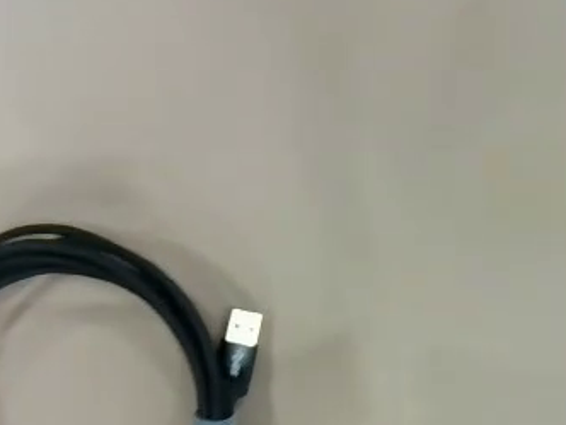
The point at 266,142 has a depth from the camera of 25.6 cm.
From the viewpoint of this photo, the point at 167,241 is 25.2 cm away.
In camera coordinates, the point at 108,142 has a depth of 25.8 cm.
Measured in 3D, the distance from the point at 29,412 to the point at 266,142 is 15.4 cm.
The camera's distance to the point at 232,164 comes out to 25.5 cm.
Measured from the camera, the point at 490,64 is 25.7 cm away.
